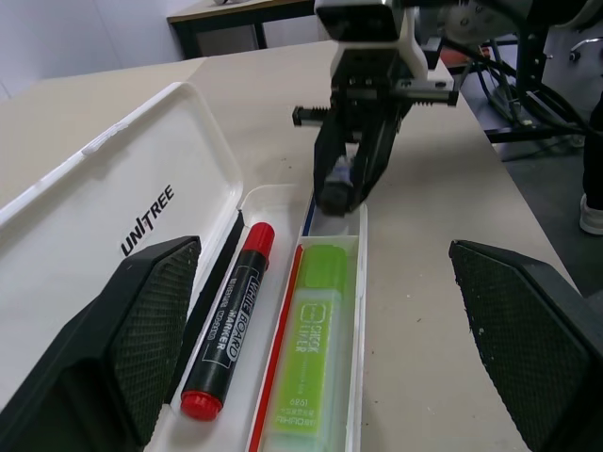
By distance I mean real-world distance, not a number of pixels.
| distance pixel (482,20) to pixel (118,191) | 25 centimeters |
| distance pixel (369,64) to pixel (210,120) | 11 centimeters |
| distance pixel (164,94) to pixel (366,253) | 14 centimeters |
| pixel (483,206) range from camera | 26 centimeters |
